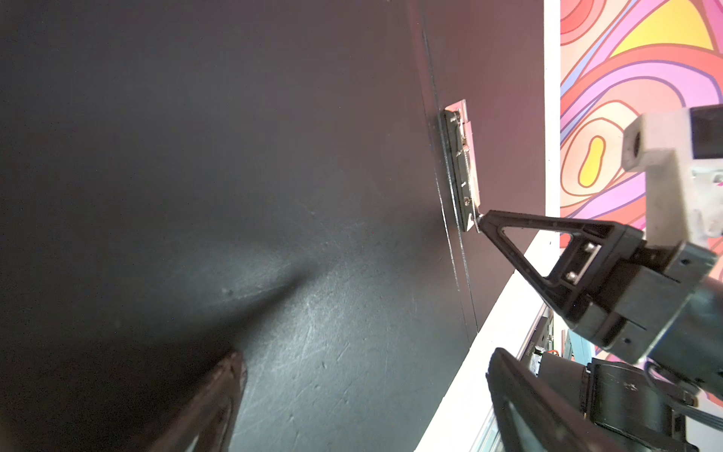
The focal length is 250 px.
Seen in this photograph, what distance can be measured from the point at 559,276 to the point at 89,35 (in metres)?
0.26

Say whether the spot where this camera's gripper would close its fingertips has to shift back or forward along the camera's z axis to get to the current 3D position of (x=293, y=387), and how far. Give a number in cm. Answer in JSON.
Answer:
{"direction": "forward", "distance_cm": 2.1}

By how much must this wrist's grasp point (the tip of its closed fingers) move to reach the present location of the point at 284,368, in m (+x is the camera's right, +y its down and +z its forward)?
(-0.034, 0.009, 0.017)

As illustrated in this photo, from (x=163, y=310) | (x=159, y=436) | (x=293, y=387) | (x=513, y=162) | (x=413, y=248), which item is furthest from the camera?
(x=513, y=162)

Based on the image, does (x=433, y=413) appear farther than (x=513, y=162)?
No

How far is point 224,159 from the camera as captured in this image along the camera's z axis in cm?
9.1

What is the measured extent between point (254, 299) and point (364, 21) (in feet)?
0.45

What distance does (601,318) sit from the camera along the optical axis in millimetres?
148

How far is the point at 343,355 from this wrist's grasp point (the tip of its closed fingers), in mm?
44

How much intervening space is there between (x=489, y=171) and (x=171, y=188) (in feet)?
0.85

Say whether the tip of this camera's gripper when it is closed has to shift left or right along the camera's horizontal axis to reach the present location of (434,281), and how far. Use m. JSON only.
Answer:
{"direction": "right", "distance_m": 0.055}

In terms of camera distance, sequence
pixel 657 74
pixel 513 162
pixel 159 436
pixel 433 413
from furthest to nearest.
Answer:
pixel 657 74 → pixel 513 162 → pixel 433 413 → pixel 159 436

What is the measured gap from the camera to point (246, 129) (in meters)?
0.10

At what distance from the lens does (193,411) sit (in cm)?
6.8

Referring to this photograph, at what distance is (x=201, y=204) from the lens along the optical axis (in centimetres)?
8.7

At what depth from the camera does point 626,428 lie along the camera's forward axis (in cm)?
27.6

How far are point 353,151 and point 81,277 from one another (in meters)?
0.11

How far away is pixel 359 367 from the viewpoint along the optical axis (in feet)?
0.47

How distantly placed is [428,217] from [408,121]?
6.3cm

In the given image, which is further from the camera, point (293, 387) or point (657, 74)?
point (657, 74)

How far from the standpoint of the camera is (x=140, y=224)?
0.251 feet

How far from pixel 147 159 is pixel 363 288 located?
106 millimetres

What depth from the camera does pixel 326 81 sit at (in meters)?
0.12

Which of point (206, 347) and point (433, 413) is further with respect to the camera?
point (433, 413)

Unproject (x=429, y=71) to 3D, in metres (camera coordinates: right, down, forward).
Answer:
(0.046, -0.097, 0.173)

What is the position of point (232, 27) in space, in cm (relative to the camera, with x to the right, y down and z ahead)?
(-4.7, -6.5, 9.1)

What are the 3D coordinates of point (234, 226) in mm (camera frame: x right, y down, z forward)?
(-48, 1, 95)
